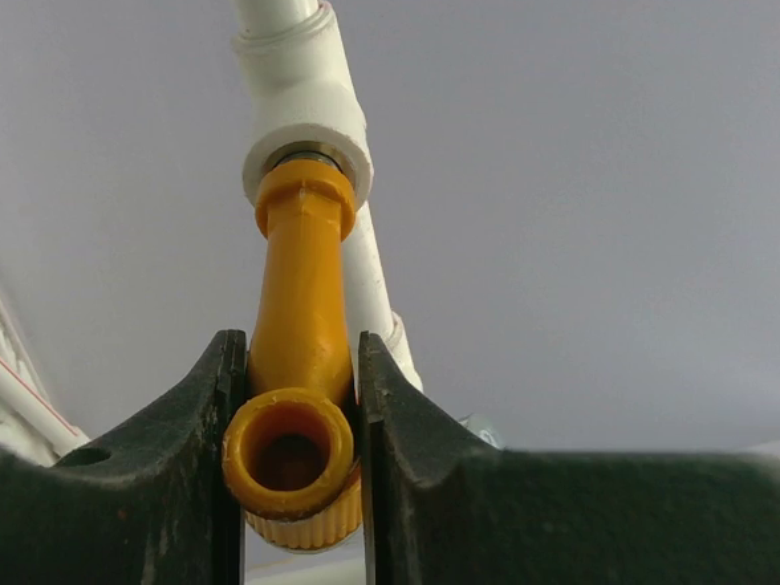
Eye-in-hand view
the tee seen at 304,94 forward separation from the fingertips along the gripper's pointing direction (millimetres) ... 63
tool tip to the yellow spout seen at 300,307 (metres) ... 0.03
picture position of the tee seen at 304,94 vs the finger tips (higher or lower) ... higher
